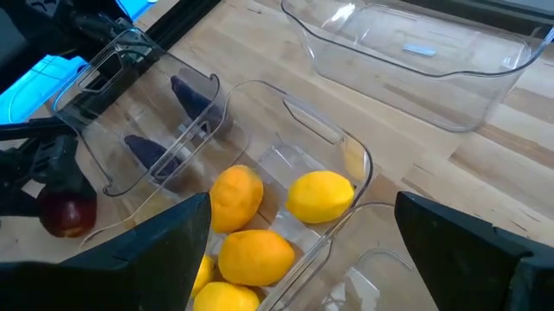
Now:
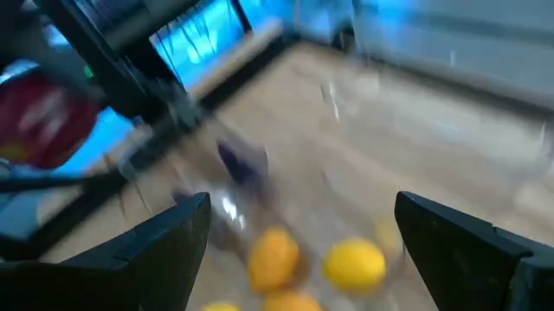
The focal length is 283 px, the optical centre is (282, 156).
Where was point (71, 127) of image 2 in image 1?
moved
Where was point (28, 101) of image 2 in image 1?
moved
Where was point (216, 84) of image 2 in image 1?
[165, 13]
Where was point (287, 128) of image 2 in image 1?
[248, 58]
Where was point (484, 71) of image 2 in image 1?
out of view
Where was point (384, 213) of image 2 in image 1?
[352, 142]
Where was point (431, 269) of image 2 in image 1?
on the gripper
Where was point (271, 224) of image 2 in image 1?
[232, 162]
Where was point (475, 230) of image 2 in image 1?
on the gripper
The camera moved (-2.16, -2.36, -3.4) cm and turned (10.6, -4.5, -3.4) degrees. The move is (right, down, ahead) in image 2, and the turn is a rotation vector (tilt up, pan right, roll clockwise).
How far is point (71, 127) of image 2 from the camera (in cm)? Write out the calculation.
Match in image 1: it moved, so can't triangulate
Depth by eye ≈ 23.0 cm
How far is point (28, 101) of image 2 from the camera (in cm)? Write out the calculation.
Match in image 1: it moved, so can't triangulate
Depth by eye ≈ 21.1 cm
